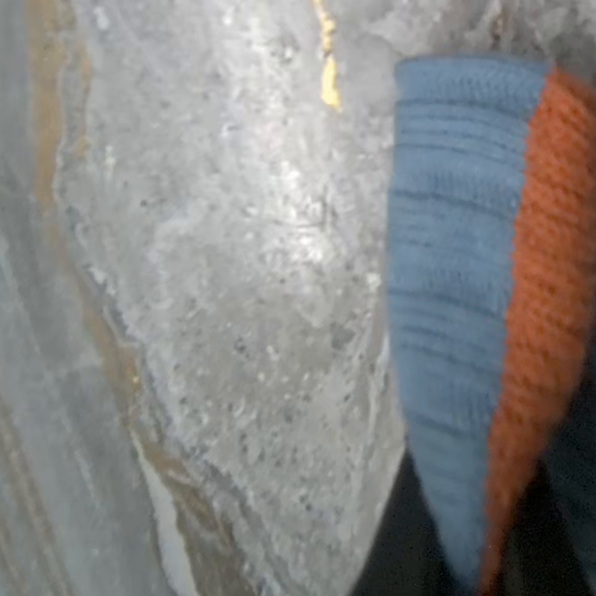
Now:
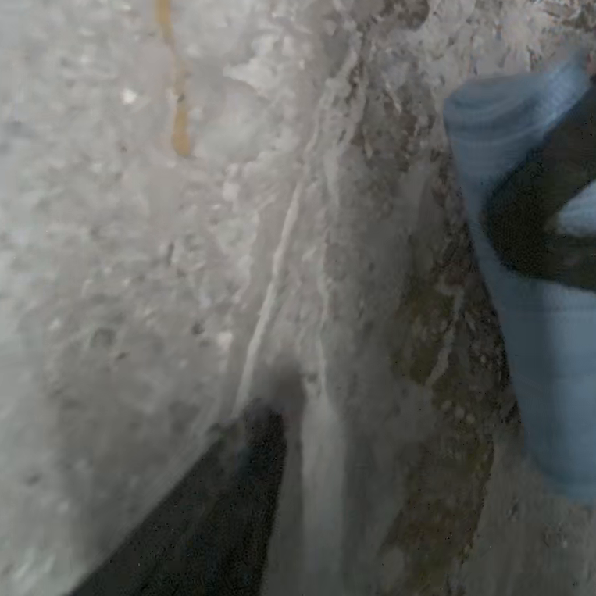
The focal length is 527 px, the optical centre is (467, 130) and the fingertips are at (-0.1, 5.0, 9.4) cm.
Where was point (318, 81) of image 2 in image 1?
[455, 34]
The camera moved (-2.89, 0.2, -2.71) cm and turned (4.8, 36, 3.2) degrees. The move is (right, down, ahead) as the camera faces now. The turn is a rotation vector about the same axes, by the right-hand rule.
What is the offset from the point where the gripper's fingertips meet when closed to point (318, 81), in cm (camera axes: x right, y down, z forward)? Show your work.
Same point in image 1: (455, 34)
Lens distortion: small
With the camera's turn undone = (455, 34) rotated by (-4.8, -36, -3.2) degrees = (62, 74)
Parallax in x = 62 - 318 = -256 px
Pixels from centre = 62 - 467 = -405 px
Depth = (focal length * move right - pixels from centre * move ahead) / parallax = (527 * (-2.89) - (-405) * (-2.71)) / (-256) = (-1523.03 - 1097.55) / (-256) = -2620.58 / (-256) = 10.2 cm
Right of the camera = (x - centre x) * depth / focal length = (318 - 467) * 10.2 / 527 = -2.9 cm
Down from the camera = (y - centre y) * depth / focal length = (81 - 130) * 10.2 / 527 = -0.9 cm
From the fingertips = (right, down, depth) - fingertips = (-2.9, -0.9, 10.2) - (-0.1, 5.0, 9.4) = (-2.8, -5.9, 0.8) cm
Between the fingers? no
